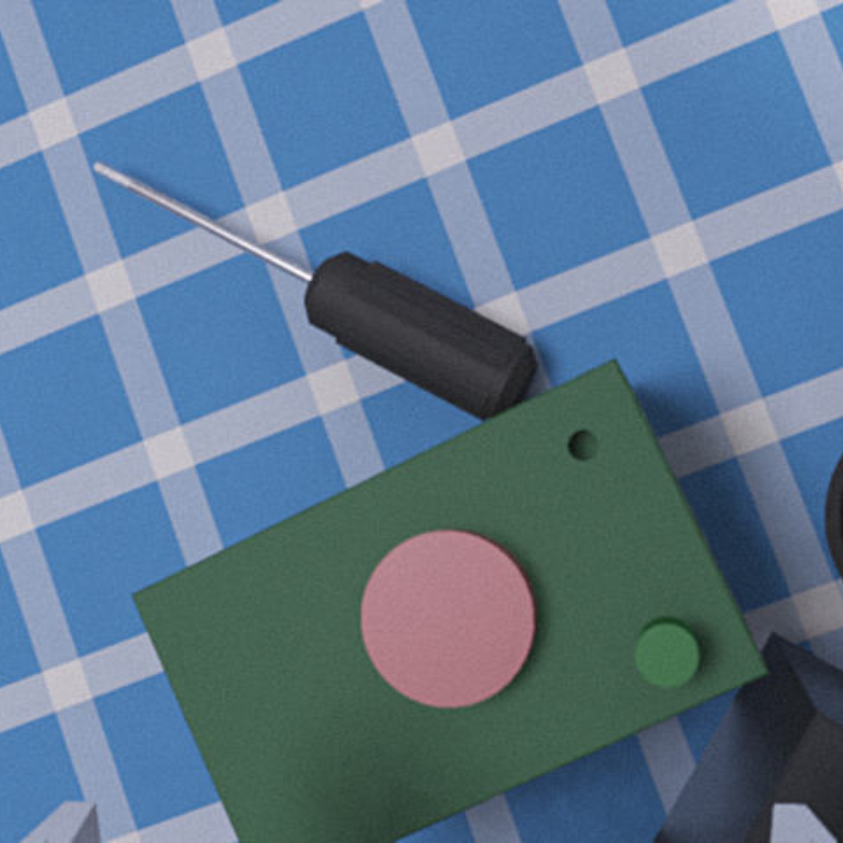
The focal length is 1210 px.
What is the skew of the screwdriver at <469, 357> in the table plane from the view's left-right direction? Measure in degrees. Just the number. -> 28
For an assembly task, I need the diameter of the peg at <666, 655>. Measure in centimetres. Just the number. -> 1
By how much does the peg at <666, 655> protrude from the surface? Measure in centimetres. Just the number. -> 1
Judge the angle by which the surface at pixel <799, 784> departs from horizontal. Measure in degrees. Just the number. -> 0
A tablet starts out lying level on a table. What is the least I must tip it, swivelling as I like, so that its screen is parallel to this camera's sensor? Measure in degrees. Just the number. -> 12
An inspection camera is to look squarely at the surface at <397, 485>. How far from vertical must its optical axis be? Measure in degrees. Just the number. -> 0
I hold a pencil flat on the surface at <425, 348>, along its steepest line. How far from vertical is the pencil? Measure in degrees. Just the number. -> 82
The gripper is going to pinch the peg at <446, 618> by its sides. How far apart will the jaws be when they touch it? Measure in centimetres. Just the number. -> 3
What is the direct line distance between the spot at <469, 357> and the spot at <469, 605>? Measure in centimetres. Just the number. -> 8
